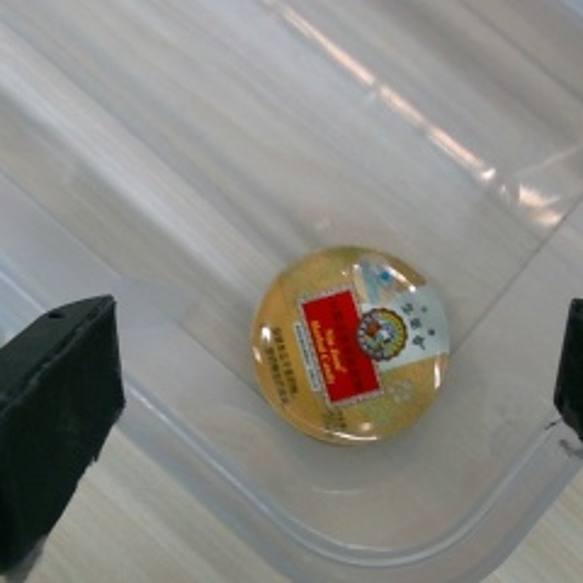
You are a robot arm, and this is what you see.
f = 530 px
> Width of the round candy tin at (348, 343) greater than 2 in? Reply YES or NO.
YES
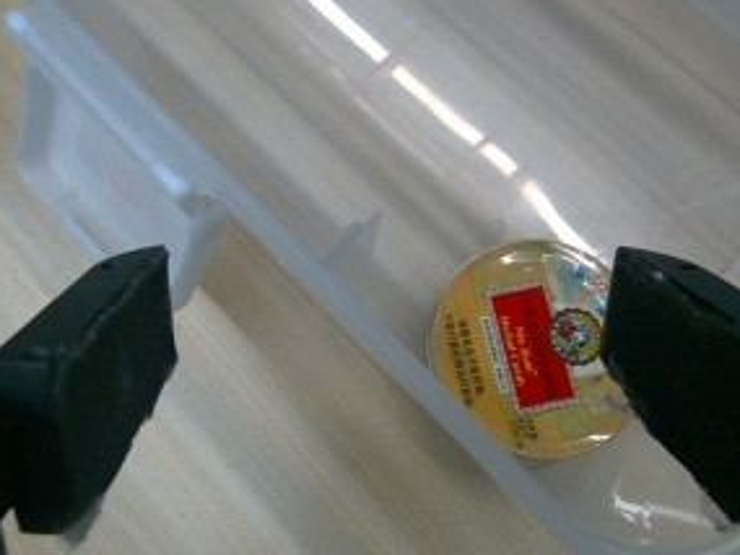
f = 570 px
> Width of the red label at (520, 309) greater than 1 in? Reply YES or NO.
NO
